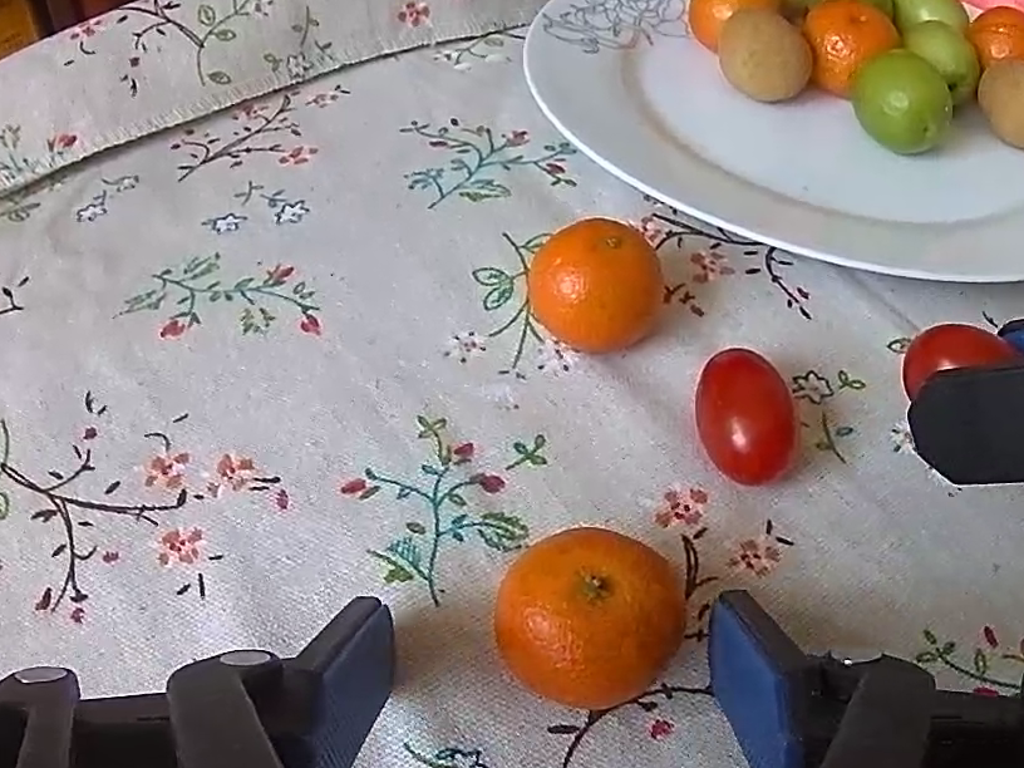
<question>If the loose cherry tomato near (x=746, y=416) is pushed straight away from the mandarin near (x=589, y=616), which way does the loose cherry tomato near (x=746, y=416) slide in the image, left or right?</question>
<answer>right</answer>
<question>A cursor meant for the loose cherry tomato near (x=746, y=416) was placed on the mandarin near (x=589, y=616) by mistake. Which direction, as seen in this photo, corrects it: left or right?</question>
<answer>right</answer>
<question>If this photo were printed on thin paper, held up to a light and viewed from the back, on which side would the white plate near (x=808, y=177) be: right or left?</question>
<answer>left</answer>
